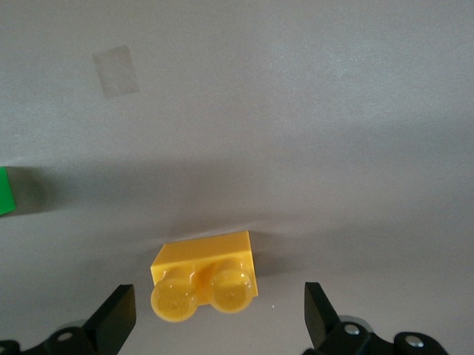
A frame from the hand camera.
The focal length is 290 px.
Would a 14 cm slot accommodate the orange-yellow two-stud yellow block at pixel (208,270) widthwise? Yes.
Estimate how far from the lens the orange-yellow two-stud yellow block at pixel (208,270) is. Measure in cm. 17
